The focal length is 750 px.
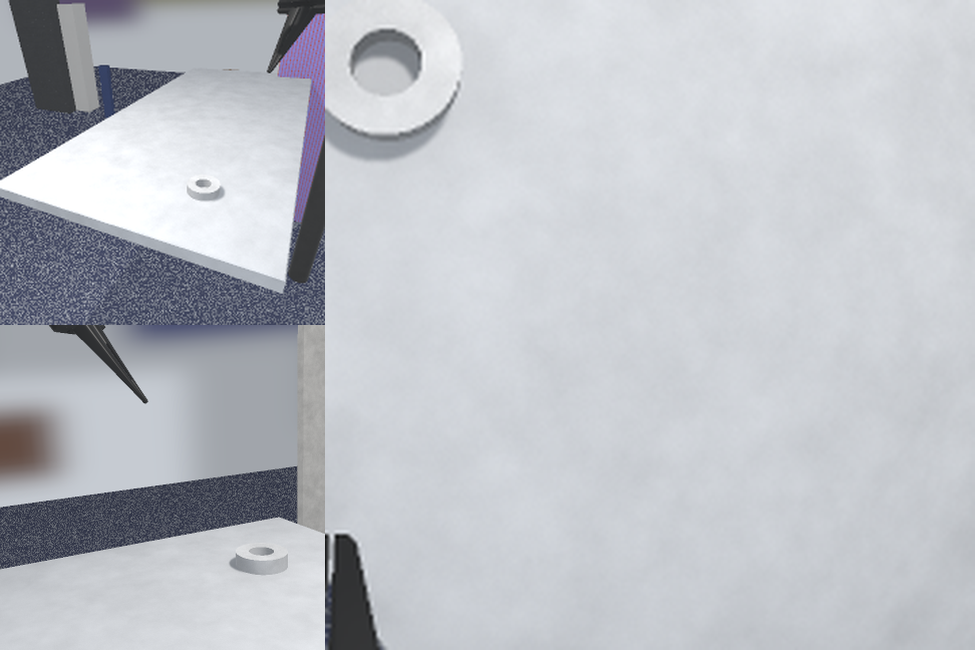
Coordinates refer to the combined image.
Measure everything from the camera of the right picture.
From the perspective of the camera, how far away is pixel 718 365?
370mm

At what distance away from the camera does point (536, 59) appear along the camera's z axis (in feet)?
1.100

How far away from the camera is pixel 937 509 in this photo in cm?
41.8

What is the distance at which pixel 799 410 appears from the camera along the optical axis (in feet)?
1.264
